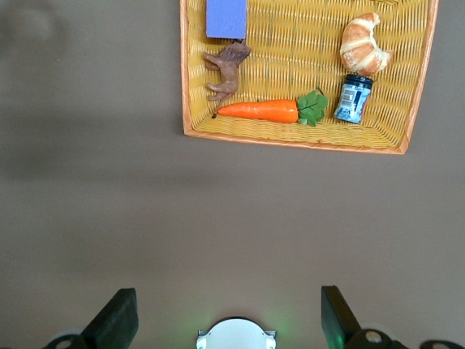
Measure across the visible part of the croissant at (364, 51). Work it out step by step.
Real span ≈ 9.3 cm
Opposite edges: (353, 20), (373, 74)
Span in pixels = sqrt((373 - 353)^2 + (74 - 20)^2) = 58 px
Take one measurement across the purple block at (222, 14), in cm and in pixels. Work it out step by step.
Real span ≈ 5.9 cm
Opposite edges: (206, 14), (246, 16)
Span in pixels = sqrt((246 - 206)^2 + (16 - 14)^2) = 40 px
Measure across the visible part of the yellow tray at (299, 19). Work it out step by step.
Real span ≈ 39.6 cm
Opposite edges: (181, 67), (426, 67)
Span in pixels = 426 - 181 = 245 px
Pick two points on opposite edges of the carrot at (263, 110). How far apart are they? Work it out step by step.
Real span ≈ 14.2 cm
Opposite edges: (217, 110), (298, 110)
Span in pixels = 298 - 217 = 81 px
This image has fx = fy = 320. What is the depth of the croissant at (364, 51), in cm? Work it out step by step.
Depth = focal length * real span / span in pixels = 320 * 9.3 / 58 = 51.3 cm
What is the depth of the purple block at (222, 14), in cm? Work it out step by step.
Depth = focal length * real span / span in pixels = 320 * 5.9 / 40 = 47.2 cm
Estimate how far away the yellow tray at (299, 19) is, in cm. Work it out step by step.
Depth = focal length * real span / span in pixels = 320 * 39.6 / 245 = 51.7 cm
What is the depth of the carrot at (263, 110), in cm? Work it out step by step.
Depth = focal length * real span / span in pixels = 320 * 14.2 / 81 = 56.1 cm
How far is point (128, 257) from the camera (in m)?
0.67
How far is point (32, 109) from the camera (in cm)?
56.5
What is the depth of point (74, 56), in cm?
54.0
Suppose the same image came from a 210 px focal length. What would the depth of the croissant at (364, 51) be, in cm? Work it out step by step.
Depth = focal length * real span / span in pixels = 210 * 9.3 / 58 = 33.7 cm
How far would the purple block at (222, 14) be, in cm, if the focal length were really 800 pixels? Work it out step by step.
Depth = focal length * real span / span in pixels = 800 * 5.9 / 40 = 118.0 cm
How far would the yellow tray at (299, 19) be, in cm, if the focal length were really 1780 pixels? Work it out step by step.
Depth = focal length * real span / span in pixels = 1780 * 39.6 / 245 = 287.7 cm
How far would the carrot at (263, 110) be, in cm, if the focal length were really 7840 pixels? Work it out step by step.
Depth = focal length * real span / span in pixels = 7840 * 14.2 / 81 = 1374.4 cm
